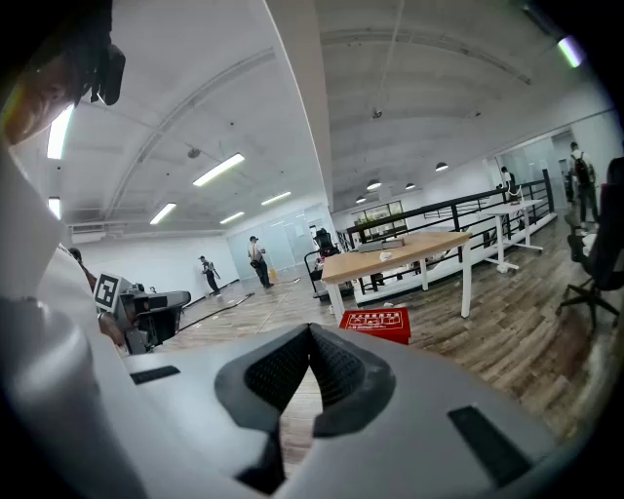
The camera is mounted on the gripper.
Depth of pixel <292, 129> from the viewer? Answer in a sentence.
From the lens, pixel <292, 129> is about 279 centimeters away.
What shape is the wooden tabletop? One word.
Rectangular
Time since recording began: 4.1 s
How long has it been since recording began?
It has been 4.1 s since recording began.
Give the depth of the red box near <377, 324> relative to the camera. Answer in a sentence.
The distance between the lens and the red box near <377, 324> is 66 centimeters.
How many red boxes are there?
Just one
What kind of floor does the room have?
The room has a wood-look plank floor.
